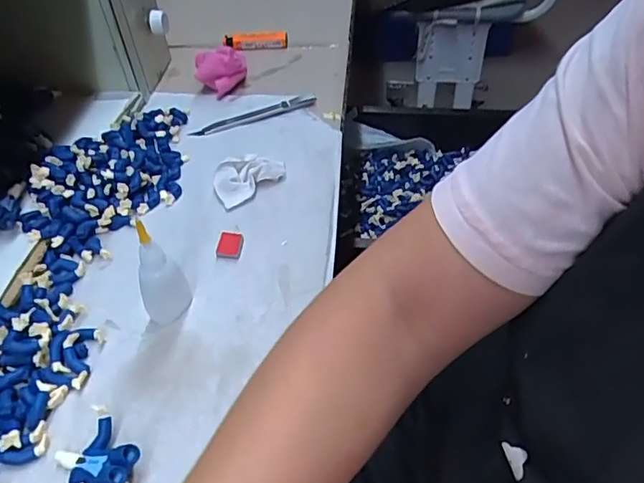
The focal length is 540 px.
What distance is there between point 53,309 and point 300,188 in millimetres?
219

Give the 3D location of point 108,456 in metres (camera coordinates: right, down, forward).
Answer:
(-0.119, 0.120, 0.299)

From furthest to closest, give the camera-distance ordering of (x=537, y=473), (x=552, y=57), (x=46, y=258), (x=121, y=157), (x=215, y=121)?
(x=552, y=57) → (x=215, y=121) → (x=121, y=157) → (x=46, y=258) → (x=537, y=473)

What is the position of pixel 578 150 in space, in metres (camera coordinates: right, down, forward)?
(0.109, -0.039, 0.228)

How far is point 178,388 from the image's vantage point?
0.352m

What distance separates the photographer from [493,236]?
25.3cm

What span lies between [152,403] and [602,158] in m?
0.291

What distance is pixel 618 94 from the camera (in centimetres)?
22.1

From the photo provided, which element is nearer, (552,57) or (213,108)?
(213,108)

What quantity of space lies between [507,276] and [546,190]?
4.5cm

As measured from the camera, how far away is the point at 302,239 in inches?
17.06

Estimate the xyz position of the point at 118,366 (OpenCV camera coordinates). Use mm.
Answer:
(-137, 85, 362)

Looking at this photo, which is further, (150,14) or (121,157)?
(150,14)

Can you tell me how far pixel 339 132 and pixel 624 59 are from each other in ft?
1.110

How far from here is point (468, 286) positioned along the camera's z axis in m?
0.269

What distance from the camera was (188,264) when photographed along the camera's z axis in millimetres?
416

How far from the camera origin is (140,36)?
0.558 meters

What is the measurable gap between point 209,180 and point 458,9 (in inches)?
38.44

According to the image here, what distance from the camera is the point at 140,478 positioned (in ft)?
1.027

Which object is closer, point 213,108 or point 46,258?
point 46,258

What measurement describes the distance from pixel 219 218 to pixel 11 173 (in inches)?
7.33

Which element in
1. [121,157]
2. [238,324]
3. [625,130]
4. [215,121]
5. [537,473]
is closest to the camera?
[625,130]

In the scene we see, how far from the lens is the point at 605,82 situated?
224mm
